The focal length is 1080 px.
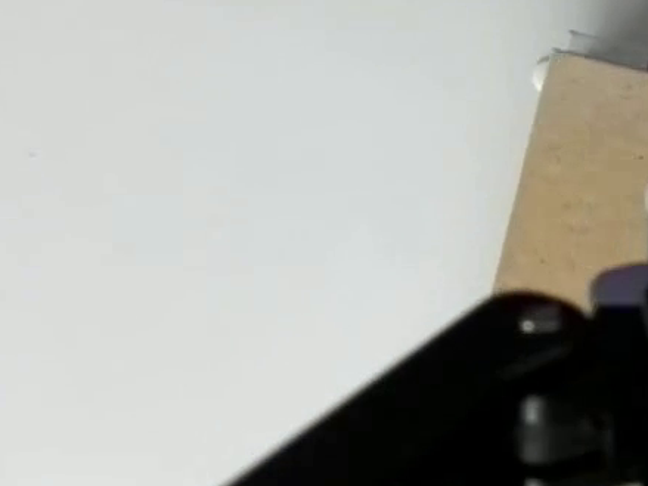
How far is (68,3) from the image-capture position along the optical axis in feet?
1.377

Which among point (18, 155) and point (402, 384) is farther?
point (18, 155)

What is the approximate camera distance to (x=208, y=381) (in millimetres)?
426

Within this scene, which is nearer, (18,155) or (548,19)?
(548,19)

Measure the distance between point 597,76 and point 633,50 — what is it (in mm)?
95

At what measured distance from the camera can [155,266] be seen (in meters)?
0.425

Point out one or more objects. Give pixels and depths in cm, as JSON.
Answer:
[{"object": "white table", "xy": [61, 225], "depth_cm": 43.2}]

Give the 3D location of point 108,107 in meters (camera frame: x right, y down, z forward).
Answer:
(-0.077, -0.051, 0.421)

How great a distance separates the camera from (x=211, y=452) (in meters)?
0.429

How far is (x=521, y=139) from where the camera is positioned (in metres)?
0.384

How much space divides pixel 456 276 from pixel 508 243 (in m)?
0.103

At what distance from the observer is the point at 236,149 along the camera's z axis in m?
0.411

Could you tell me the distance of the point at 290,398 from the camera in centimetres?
41.9

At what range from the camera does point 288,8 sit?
0.399 metres

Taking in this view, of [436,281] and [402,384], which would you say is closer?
[402,384]

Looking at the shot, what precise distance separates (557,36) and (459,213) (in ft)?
0.241

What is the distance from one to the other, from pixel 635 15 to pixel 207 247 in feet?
0.584

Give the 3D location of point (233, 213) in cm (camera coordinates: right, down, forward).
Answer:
(-3.1, -1.1, 41.5)
